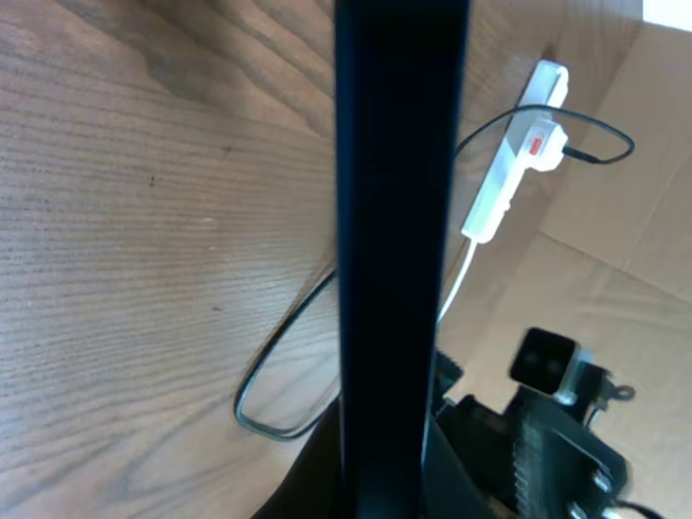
the spot at pixel (x=358, y=454) distance from viewpoint: 63 millimeters
farthest of the spot at pixel (x=681, y=388) and the spot at pixel (x=64, y=408): The spot at pixel (x=681, y=388)
Distance (the spot at pixel (x=64, y=408), the spot at pixel (x=257, y=271)): 114 millimeters
